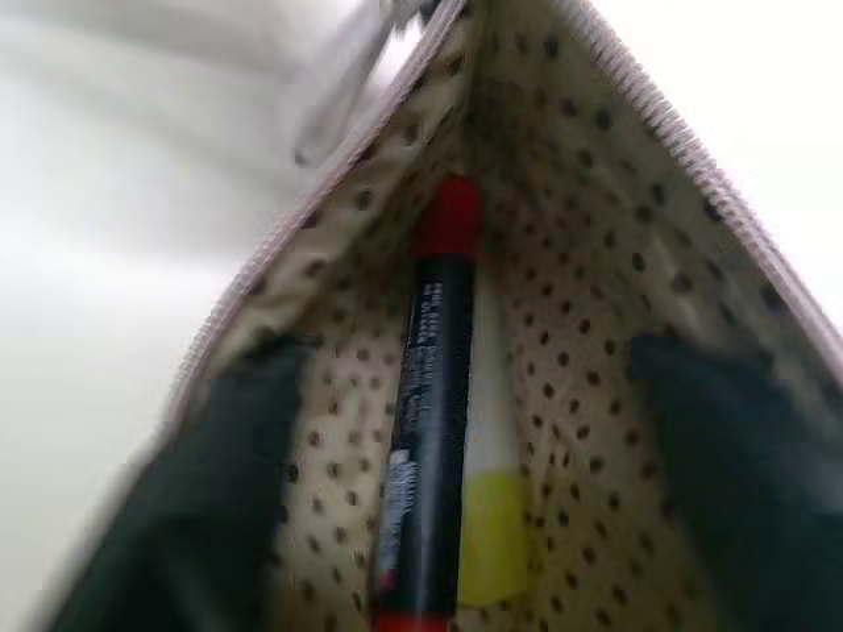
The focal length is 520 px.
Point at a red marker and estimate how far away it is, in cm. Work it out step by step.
Position in the image: (428, 396)
Opposite edges: (397, 403), (467, 408)
Apparent span = sqrt((467 - 397)^2 + (408 - 403)^2) = 70 px
True span ≈ 1.7 cm
Distance from the camera = focal length * true span / apparent span = 520 * 1.7 / 70 = 12.6 cm
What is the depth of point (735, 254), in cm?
7.7
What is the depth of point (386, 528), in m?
0.115
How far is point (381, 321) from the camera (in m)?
0.137
